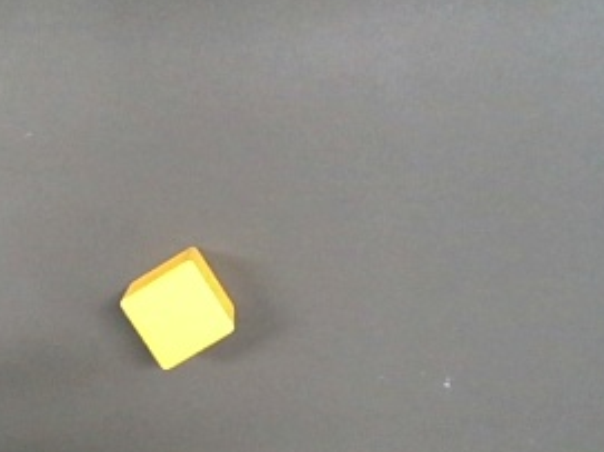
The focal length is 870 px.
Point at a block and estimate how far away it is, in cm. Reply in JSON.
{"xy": [179, 306], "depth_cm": 51.2}
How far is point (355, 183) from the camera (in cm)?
53.7
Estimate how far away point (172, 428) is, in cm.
57.5
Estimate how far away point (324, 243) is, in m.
0.545
